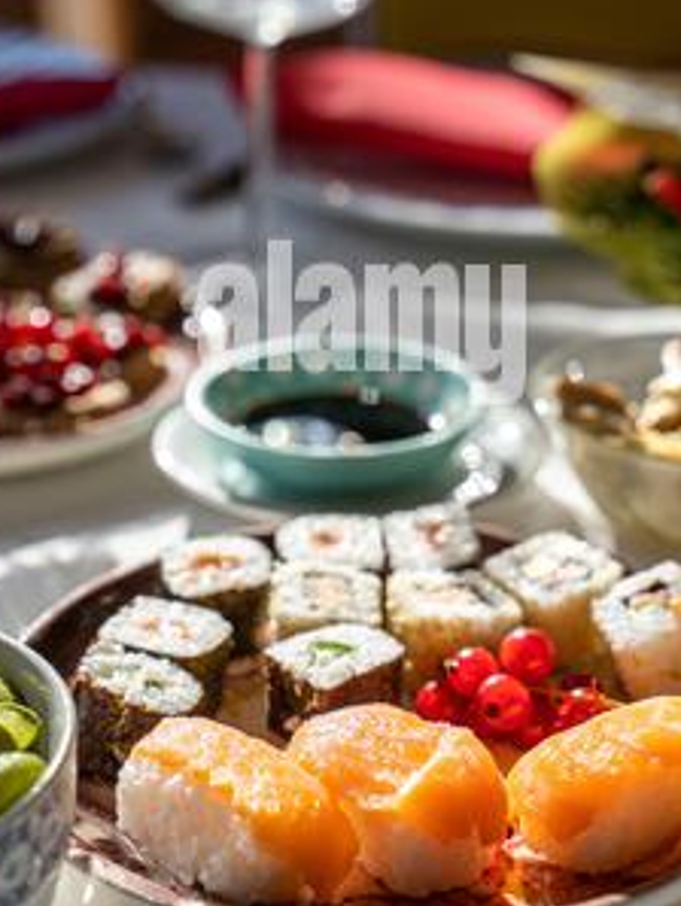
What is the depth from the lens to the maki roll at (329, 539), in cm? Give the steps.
Opposite edges: (274, 533), (384, 546)
Physical span across the line of sight ≈ 3.5 cm
Apparent span = √((384 - 274)² + (546 - 533)²) = 111 px
Focal length ≈ 2920 px
Depth = focal length · physical span / apparent span = 2920 · 3.5 / 111 = 92.1 cm
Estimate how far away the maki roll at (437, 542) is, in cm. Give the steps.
Opposite edges: (384, 538), (478, 538)
Physical span across the line of sight ≈ 2.9 cm
Apparent span = 478 - 384 = 94 px
Depth = focal length · physical span / apparent span = 2920 · 2.9 / 94 = 90.1 cm
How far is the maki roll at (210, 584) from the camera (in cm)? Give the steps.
Opposite edges: (160, 578), (271, 578)
Physical span across the line of sight ≈ 3.4 cm
Apparent span = 271 - 160 = 111 px
Depth = focal length · physical span / apparent span = 2920 · 3.4 / 111 = 89.4 cm
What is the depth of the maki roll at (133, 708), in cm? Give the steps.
Opposite edges: (111, 644), (111, 781)
Physical span across the line of sight ≈ 3.9 cm
Apparent span = 781 - 644 = 137 px
Depth = focal length · physical span / apparent span = 2920 · 3.9 / 137 = 83.1 cm
